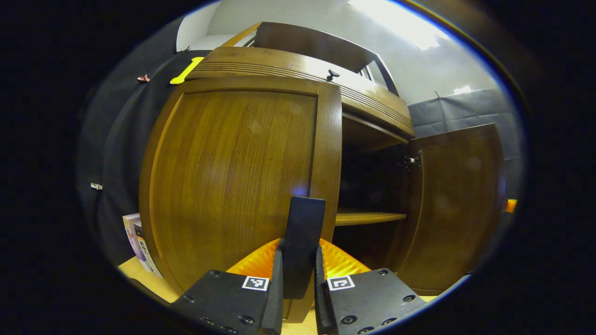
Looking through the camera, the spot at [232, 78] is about 0.179m away.
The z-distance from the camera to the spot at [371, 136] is 0.335m.
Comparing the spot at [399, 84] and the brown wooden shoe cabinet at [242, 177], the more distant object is the spot at [399, 84].
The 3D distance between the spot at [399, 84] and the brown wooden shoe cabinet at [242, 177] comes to 2.708m.
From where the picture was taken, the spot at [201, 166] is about 0.160m away.
